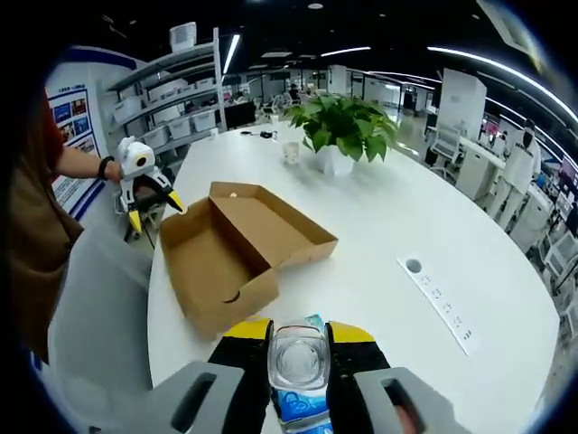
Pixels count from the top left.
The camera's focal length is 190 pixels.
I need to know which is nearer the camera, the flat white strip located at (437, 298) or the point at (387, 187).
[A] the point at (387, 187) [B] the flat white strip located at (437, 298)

[B]

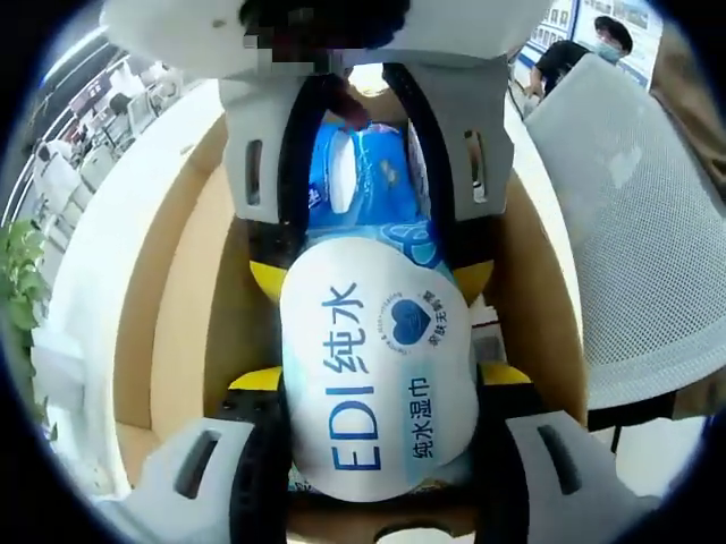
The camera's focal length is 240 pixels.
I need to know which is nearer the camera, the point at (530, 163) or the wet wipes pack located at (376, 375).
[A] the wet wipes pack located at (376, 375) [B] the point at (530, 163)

[A]

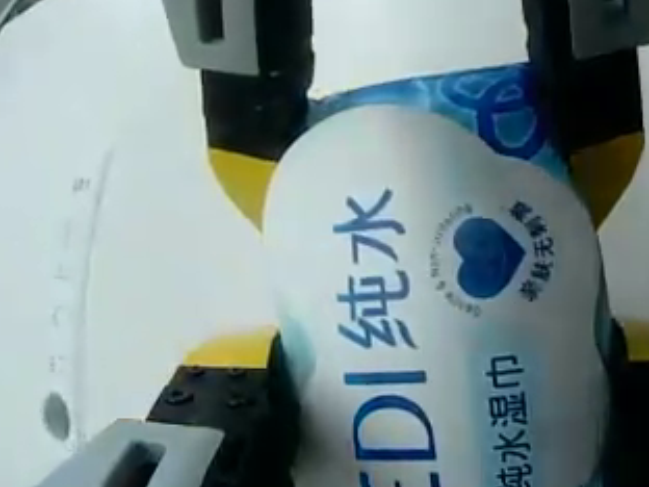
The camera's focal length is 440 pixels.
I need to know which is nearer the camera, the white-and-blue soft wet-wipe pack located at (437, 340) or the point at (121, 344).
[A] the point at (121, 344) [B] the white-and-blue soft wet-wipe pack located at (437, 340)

[B]

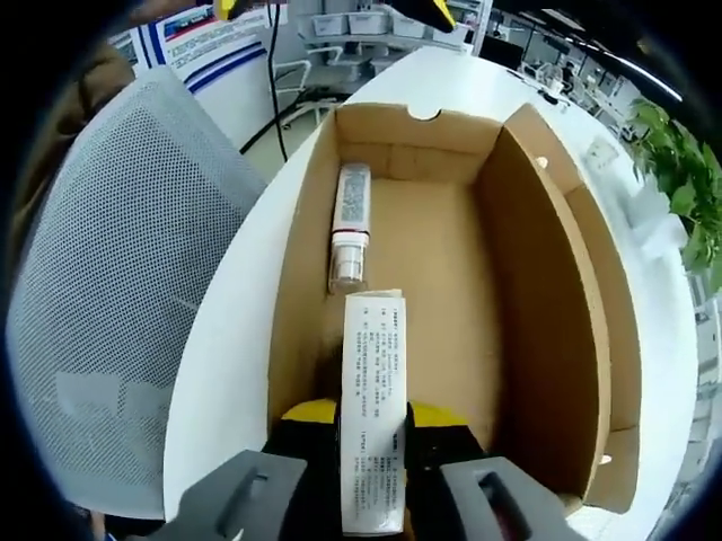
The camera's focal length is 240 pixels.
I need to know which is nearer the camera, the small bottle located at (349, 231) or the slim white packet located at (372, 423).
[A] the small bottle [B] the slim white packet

[B]

